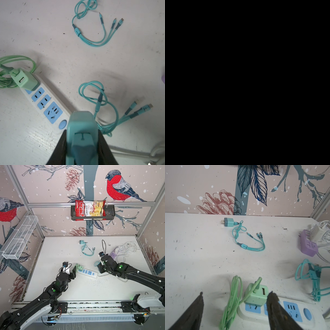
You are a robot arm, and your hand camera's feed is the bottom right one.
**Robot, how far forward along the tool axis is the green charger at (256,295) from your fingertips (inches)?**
2.1 inches

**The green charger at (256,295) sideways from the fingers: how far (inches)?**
Right 1.7 inches

